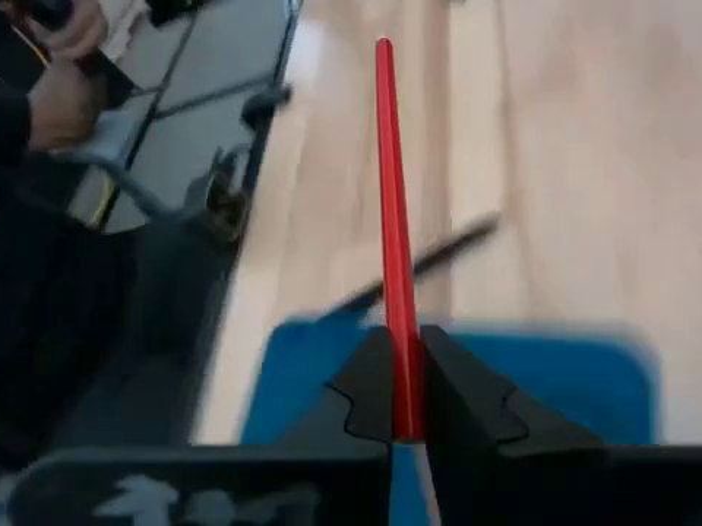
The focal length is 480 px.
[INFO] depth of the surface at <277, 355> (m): 0.257
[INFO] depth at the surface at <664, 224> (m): 0.261
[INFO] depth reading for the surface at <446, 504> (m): 0.077
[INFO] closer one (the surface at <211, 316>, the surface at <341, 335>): surface at <341, 335>
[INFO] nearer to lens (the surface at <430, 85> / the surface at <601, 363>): surface at <601, 363>
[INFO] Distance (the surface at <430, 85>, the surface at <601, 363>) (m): 0.289
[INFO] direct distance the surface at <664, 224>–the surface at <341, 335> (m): 0.191
